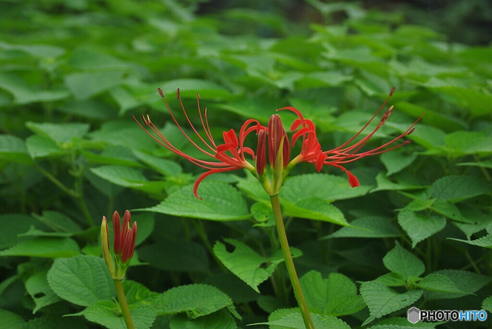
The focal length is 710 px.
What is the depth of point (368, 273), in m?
0.639
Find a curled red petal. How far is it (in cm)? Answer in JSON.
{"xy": [208, 175], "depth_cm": 42.7}
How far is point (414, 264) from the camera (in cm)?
54.3
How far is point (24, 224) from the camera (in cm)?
66.6
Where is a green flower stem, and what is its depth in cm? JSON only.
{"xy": [289, 262], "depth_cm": 43.3}
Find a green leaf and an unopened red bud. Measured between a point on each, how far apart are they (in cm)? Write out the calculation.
Green leaf: at (206, 207), depth ≈ 55.5 cm
Unopened red bud: at (277, 140), depth ≈ 43.0 cm
Gap across the image ≈ 6.8 cm
Depth gap = 55.5 − 43.0 = 12.5 cm
Total distance = √(gap across the image² + depth gap²) = √(6.8² + 12.5²) = 14.2 cm
